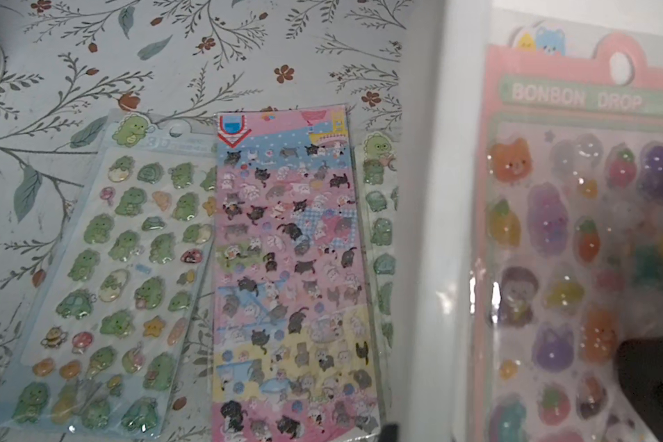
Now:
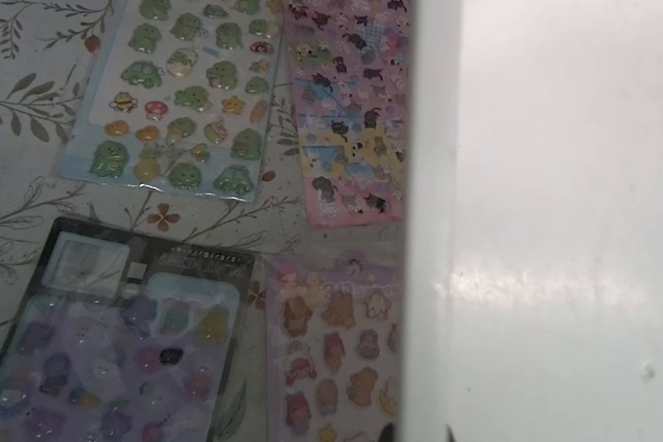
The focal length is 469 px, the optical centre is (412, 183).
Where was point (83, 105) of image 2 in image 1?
[19, 346]
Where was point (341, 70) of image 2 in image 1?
[271, 268]
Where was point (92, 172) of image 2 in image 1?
[15, 417]
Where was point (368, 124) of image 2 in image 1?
[292, 329]
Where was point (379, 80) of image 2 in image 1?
[311, 273]
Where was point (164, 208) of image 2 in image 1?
out of view
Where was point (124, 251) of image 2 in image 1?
out of view
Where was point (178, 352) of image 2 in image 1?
out of view
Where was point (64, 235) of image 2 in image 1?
out of view
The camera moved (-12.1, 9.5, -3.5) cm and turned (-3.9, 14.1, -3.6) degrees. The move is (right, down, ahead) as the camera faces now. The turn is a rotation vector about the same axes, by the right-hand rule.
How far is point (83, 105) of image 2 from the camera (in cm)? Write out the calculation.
Match in image 1: (19, 346)
Lens distortion: small, but non-square pixels can throw off triangulation
Estimated depth ≈ 24.8 cm
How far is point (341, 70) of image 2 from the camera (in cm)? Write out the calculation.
Match in image 1: (271, 268)
Lens distortion: small, but non-square pixels can throw off triangulation
Estimated depth ≈ 31.3 cm
